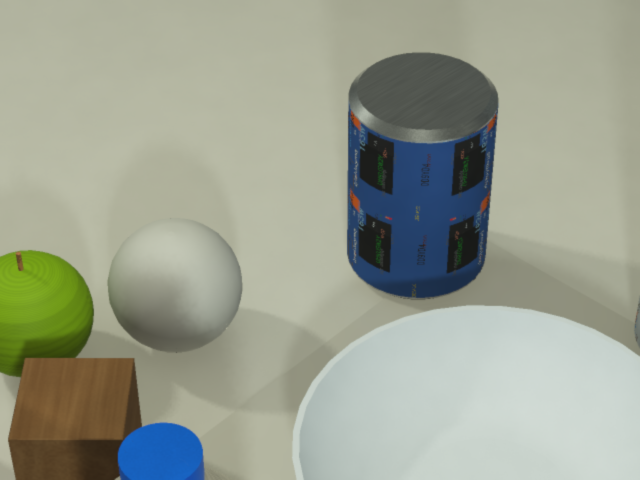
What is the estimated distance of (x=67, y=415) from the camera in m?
0.690

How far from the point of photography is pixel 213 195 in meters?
0.887

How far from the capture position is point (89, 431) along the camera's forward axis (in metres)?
0.683

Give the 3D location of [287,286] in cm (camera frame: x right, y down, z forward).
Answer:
(-1.7, 2.5, 82.9)

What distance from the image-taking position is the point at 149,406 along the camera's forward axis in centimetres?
76.4

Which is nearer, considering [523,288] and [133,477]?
[133,477]

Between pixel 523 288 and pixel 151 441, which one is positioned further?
pixel 523 288

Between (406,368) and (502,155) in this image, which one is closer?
(406,368)

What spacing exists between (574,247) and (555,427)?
142mm

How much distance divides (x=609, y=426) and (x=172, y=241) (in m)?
0.224

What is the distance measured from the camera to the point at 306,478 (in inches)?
26.68

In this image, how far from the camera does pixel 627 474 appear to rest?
71.2 centimetres

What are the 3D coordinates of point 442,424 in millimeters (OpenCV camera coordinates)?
(58, 88, 746)

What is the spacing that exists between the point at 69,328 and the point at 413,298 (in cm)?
18.0

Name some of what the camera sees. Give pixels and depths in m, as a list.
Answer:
- ball [175, 285]: 0.747 m
- block [73, 418]: 0.688 m

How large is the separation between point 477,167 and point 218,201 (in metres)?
0.176

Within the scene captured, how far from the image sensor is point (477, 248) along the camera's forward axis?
31.91 inches

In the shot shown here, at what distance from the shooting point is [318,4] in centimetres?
103.9
